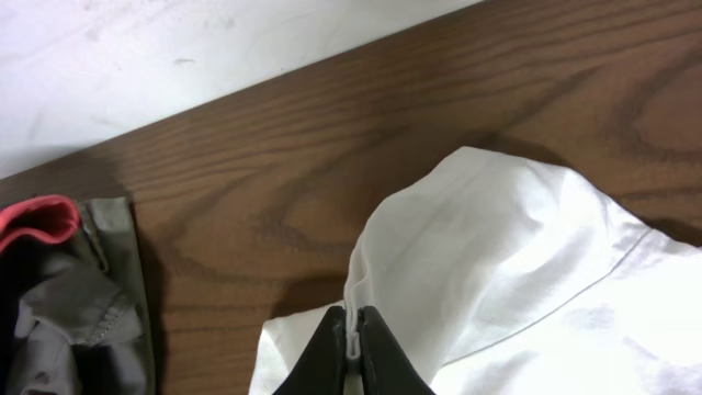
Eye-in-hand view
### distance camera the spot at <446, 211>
~19.2 cm.

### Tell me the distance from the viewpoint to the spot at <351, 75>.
~23.7 cm.

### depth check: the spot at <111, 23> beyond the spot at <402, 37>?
Nope.

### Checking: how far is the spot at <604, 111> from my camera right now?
~19.1 cm.

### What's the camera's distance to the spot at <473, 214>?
~18.7 cm.

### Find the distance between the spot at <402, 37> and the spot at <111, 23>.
~16.7 cm.

